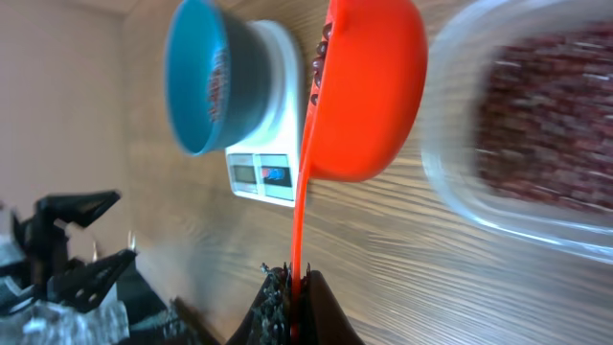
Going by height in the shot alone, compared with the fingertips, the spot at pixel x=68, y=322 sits lower.
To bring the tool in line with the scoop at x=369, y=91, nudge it right.
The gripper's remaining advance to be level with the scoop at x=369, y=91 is 21 mm.
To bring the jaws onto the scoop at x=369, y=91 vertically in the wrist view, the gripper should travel 54 mm up.
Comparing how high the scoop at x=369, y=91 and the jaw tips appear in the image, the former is higher.
